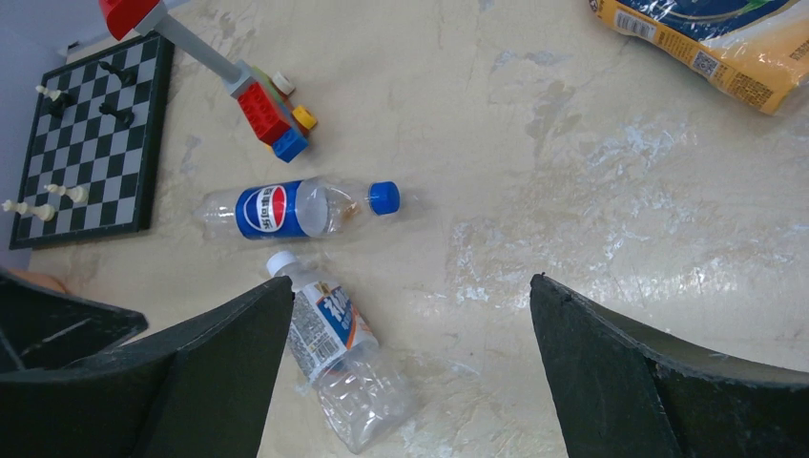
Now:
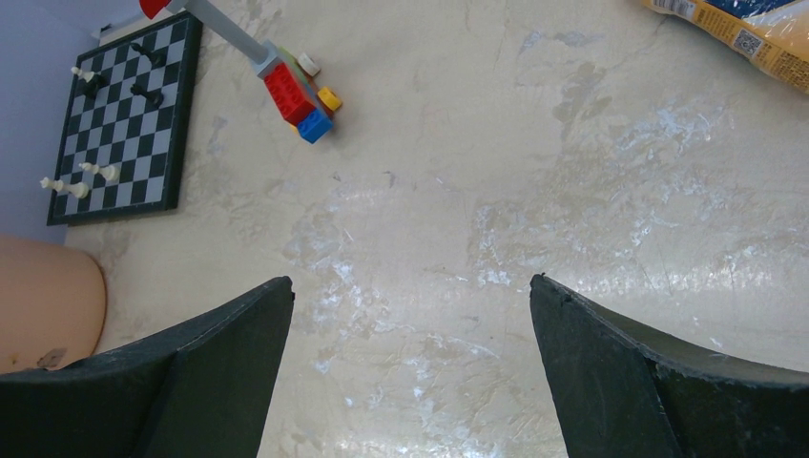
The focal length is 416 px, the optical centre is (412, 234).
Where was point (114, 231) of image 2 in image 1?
[83, 254]
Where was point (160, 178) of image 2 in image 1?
[131, 199]
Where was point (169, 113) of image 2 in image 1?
[140, 132]
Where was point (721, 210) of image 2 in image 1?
[688, 223]
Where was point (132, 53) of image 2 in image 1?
[100, 72]
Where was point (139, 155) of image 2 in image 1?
[109, 175]
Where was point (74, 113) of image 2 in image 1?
[40, 132]
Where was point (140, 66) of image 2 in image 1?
[110, 84]
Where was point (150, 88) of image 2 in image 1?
[120, 107]
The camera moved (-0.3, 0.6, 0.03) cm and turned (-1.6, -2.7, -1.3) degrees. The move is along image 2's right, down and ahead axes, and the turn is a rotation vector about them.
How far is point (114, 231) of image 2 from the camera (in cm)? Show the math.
In image 1: (83, 254)
Lens distortion: small
Without the rotation = (83, 254) rotated by (1.6, 2.7, 1.3) degrees = (114, 235)
Disparity in y = 235 - 231 = 4 px, too small to triangulate
Depth by eye ≈ 63.5 cm
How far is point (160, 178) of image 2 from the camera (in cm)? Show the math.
In image 1: (131, 199)
Lens distortion: small
Without the rotation = (131, 199) rotated by (1.6, 2.7, 1.3) degrees = (159, 183)
Disparity in y = 183 - 178 = 5 px, too small to triangulate
Depth by eye ≈ 57.2 cm
